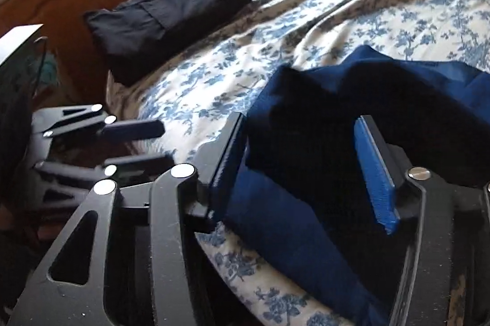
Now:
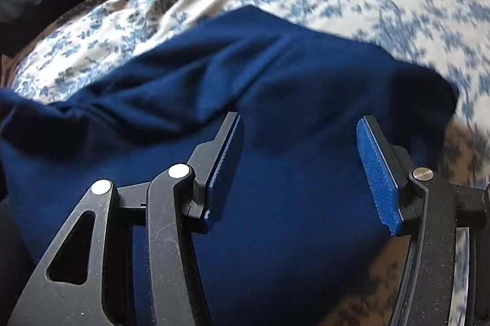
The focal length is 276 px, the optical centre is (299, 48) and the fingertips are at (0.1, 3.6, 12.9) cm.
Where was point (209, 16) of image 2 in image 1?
[338, 48]
